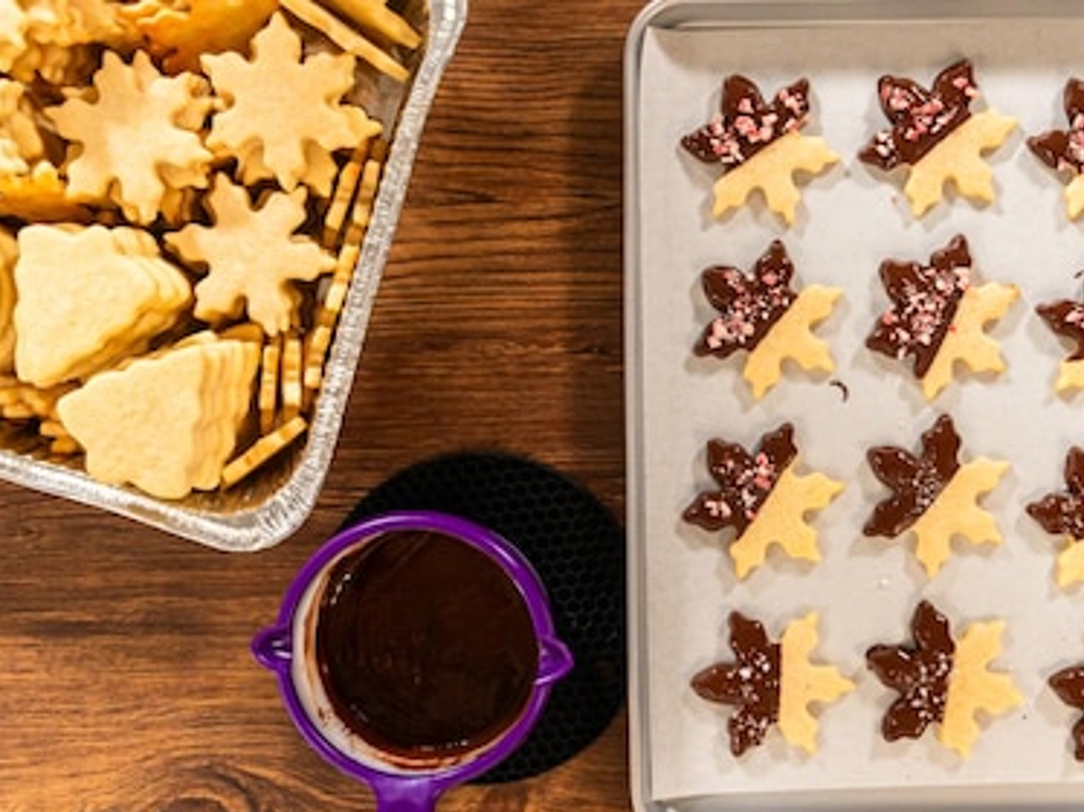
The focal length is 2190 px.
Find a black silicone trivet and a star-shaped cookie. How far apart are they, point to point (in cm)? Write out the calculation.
Black silicone trivet: pixel (560, 566), depth ≈ 117.9 cm
Star-shaped cookie: pixel (250, 256), depth ≈ 104.8 cm
Offset across the image ≈ 20.6 cm
Depth offset = 117.9 − 104.8 = 13.1 cm
Distance = √(offset across the image² + depth offset²) = √(20.6² + 13.1²) = 24.4 cm
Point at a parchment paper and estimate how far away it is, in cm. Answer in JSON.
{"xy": [902, 413], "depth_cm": 118.8}
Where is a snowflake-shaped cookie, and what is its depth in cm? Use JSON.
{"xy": [285, 111], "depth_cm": 104.8}
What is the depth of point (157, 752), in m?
1.204
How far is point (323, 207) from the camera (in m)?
1.081
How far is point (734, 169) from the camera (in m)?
1.173
